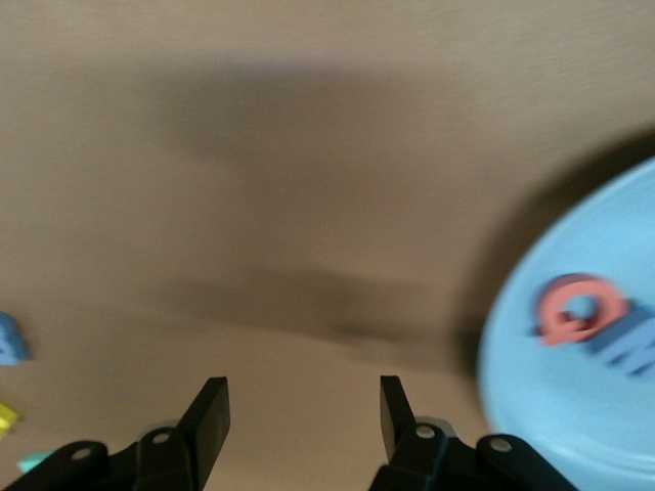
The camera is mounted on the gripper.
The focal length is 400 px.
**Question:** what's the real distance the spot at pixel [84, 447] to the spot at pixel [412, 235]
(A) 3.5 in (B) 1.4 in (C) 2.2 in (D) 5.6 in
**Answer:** D

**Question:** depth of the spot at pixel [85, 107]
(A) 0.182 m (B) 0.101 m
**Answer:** A

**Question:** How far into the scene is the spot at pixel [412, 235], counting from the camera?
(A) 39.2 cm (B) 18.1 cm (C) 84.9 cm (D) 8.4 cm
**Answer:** B

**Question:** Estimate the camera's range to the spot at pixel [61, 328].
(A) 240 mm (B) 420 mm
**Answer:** A

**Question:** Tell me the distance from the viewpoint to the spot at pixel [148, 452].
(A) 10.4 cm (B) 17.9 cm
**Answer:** A

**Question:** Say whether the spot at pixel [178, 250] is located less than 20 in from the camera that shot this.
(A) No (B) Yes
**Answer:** B

